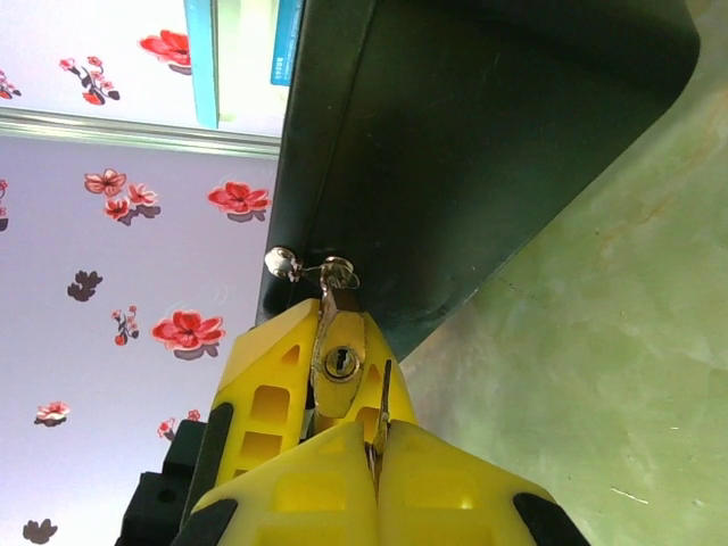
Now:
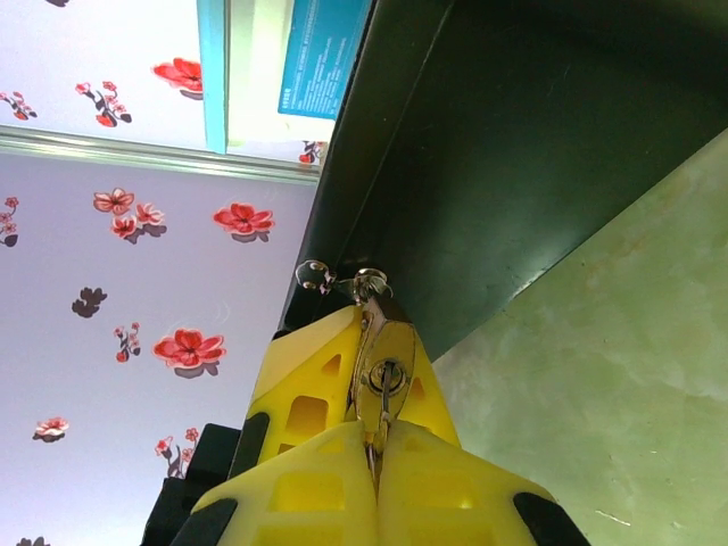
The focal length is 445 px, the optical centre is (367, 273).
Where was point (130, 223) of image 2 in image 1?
[123, 204]
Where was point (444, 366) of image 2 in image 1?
[447, 344]
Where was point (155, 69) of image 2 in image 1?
[142, 43]
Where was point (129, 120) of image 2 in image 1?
[117, 97]
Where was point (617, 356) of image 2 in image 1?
[634, 329]
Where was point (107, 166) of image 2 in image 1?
[97, 146]
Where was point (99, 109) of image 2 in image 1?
[85, 86]
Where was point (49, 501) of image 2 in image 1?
[54, 483]
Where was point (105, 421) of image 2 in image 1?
[106, 404]
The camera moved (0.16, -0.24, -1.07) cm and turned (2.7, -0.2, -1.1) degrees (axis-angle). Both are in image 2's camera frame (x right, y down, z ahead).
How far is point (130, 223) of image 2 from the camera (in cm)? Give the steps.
In image 1: (123, 204)
Lens distortion: small
With the camera's turn undone = (123, 204) rotated by (-2.7, 0.2, 1.1) degrees = (128, 221)
Disparity in x = 128 - 130 = -2 px, too small to triangulate
Depth: about 83.2 cm
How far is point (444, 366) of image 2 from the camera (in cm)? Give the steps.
In image 1: (447, 344)
Lens distortion: small
With the camera's turn undone = (447, 344) rotated by (-2.7, 0.2, 1.1) degrees = (448, 367)
Disparity in x = 448 - 444 = 4 px, too small to triangulate
Depth: about 31.7 cm
